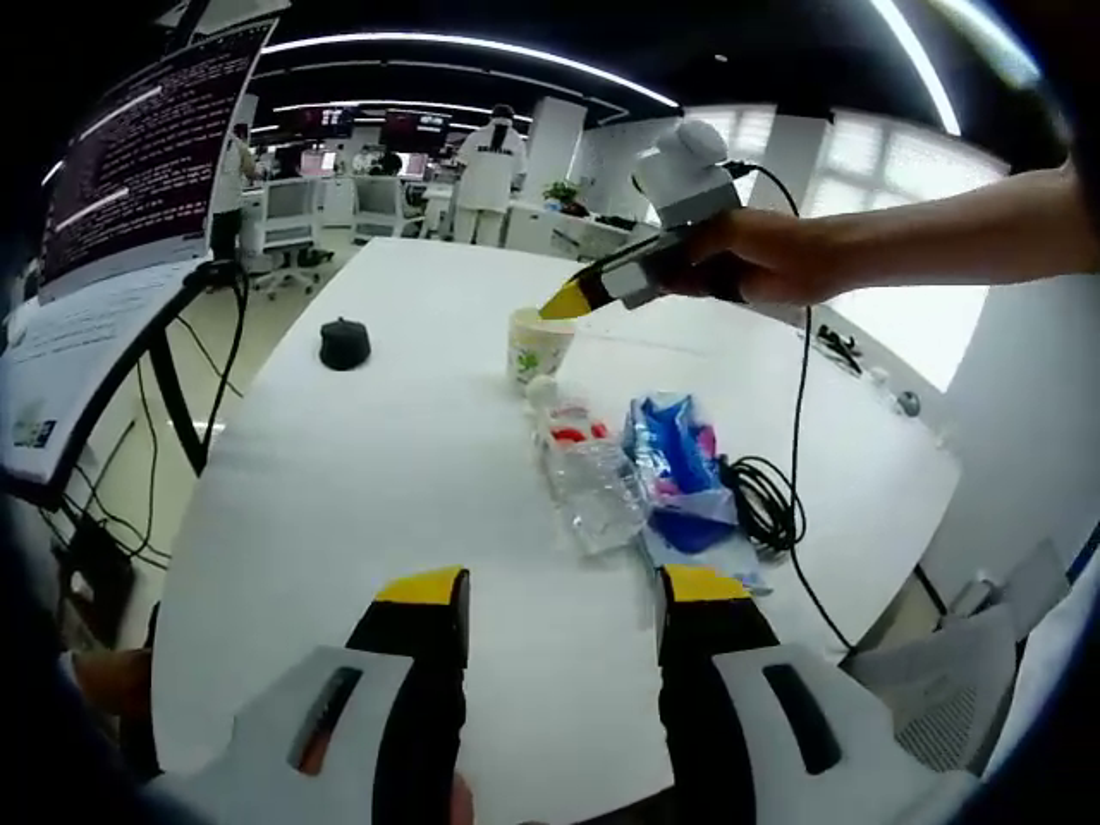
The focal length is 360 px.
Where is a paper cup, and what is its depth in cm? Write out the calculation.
Location: (540, 342)
Endpoints: (507, 347), (566, 351)
Apparent span = √((566 - 507)² + (351 - 347)²) = 59 px
True span ≈ 6.1 cm
Distance from the camera = focal length × true span / apparent span = 360 × 6.1 / 59 = 37.2 cm
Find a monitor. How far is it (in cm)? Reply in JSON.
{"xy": [418, 133], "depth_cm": 234.7}
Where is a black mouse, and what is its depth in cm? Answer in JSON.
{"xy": [346, 342], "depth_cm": 34.8}
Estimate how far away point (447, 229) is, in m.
2.697
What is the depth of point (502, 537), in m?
0.247
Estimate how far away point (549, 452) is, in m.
0.293
